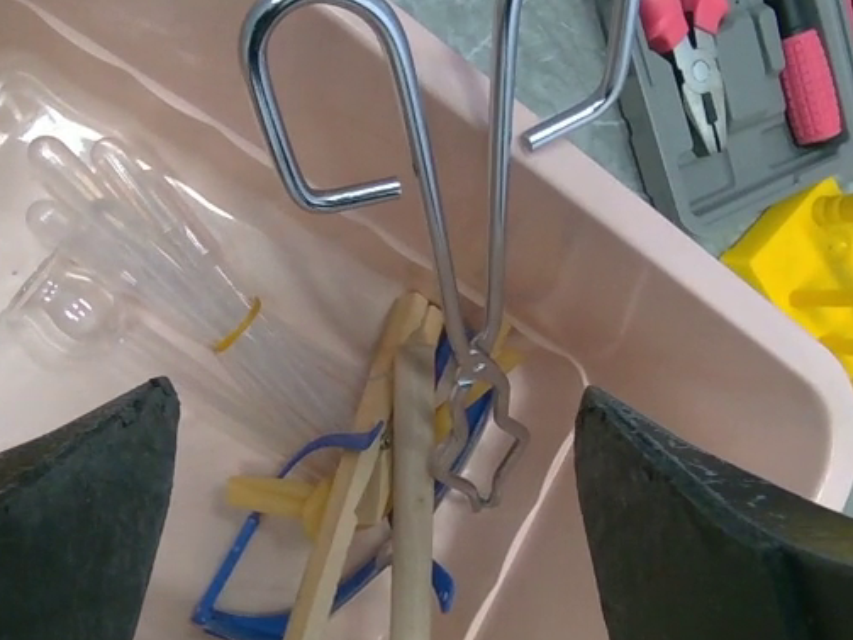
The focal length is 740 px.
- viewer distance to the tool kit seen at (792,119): 36.4 cm
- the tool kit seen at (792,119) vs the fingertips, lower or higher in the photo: higher
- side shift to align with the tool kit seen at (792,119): right 19.7 cm
